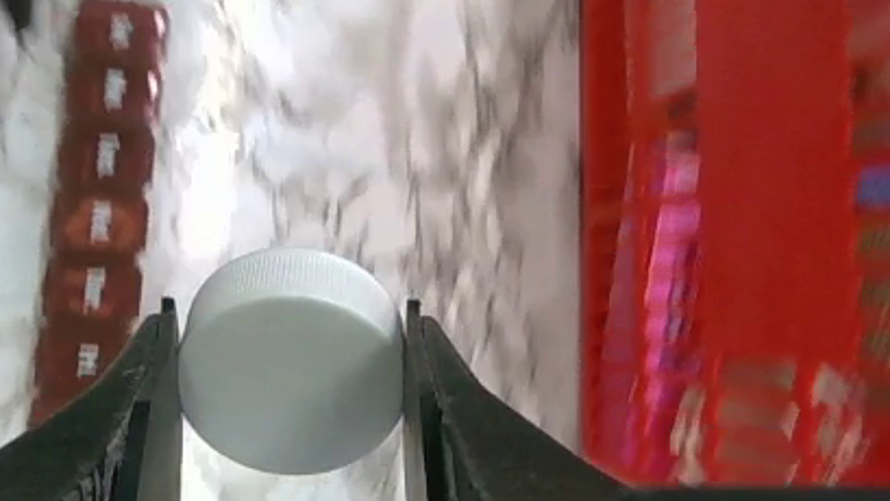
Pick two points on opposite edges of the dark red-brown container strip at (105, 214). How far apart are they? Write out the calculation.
Actual span ≈ 3.8 cm
Edges: (53, 209), (146, 218)
Apparent span = √((146 - 53)² + (218 - 209)²) = 93 px
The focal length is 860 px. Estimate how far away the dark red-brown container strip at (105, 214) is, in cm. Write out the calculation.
Distance = focal length × actual span / apparent span = 860 × 3.8 / 93 = 35.1 cm
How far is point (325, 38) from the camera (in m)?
0.421
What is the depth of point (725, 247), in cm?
31.9
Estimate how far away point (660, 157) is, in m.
0.371
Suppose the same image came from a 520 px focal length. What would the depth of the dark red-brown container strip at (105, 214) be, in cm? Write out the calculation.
Distance = focal length × actual span / apparent span = 520 × 3.8 / 93 = 21.2 cm
